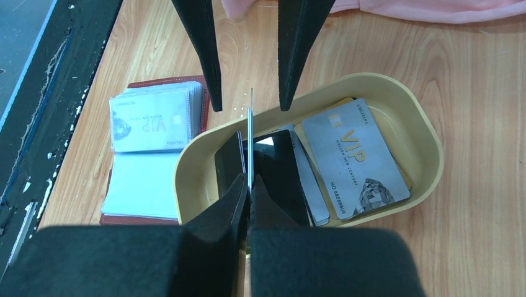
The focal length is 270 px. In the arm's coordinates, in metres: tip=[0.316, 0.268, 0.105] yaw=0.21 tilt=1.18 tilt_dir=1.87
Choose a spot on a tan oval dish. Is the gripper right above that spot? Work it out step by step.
Tan oval dish: at (401, 117)
Spot straight below the gripper: (276, 199)
Offset right in the image: about 0.103 m
Offset up in the image: about 0.058 m
Image right, in the arm's axes = (cos(yaw), sin(yaw)) = (cos(0.21), sin(0.21)) = (0.978, 0.208)
Image up, in the arm's axes = (-sin(yaw), cos(yaw)) = (-0.208, 0.978)
Move = offset right * image right + offset up * image up = 0.103 * (0.978, 0.208) + 0.058 * (-0.208, 0.978) = (0.089, 0.078) m
Target = tip + move = (0.316, 0.268) + (0.089, 0.078) = (0.405, 0.346) m
Length of the move = sqrt(0.089^2 + 0.078^2) = 0.118 m
Lined up (within 0.02 m)? 0.118 >= 0.02, so no
